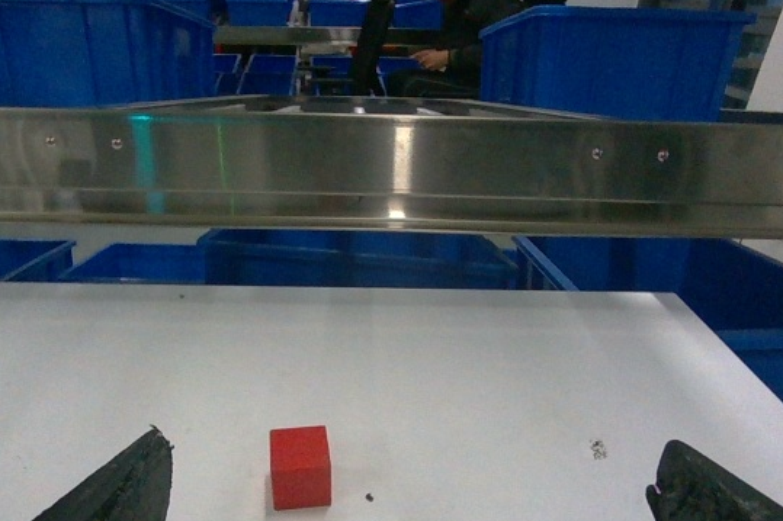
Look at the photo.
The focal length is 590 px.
Taken left-right from the claw, the bright-red magnetic block is located 4.8 cm left.
The TCP, moving up or down in the tool frame to center on the bright-red magnetic block, needs to go 16.9 cm down.
Only counting the approach direction, the bright-red magnetic block is forward of the fingertip plane by 17.9 cm.
